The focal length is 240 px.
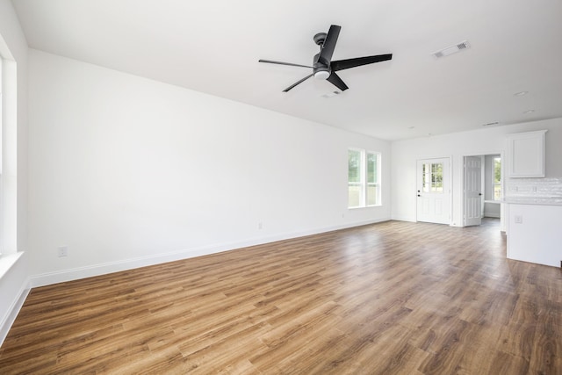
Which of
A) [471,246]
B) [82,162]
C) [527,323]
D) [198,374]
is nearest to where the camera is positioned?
[198,374]

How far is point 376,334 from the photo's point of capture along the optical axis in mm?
1911

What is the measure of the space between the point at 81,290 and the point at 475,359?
3.74 metres

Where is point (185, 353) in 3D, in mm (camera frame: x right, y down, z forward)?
(-676, 1177, 1686)

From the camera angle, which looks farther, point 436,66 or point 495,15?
point 436,66

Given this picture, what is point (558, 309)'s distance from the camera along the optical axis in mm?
2291

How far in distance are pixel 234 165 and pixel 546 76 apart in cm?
488

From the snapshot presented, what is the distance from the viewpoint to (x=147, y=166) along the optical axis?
3.51 metres

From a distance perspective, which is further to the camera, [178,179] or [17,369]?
[178,179]

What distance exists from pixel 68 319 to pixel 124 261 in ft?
3.96

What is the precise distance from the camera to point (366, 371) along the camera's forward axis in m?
1.53

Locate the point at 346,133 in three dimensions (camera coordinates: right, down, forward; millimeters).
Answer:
(1852, -1516, 6727)

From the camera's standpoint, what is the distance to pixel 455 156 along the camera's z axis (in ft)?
22.5

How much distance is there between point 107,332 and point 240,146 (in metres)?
3.31

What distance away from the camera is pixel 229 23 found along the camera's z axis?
7.57ft

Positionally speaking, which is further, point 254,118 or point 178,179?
point 254,118

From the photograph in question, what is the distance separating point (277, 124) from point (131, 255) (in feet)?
11.7

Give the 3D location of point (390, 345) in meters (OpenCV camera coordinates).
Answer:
(0.82, 1.18, 1.77)

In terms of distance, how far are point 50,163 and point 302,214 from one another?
172 inches

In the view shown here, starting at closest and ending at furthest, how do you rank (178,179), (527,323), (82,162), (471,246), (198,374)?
(198,374) → (527,323) → (82,162) → (178,179) → (471,246)

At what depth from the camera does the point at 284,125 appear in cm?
525

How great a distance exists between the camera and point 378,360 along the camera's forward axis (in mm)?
1625

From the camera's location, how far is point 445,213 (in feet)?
23.3
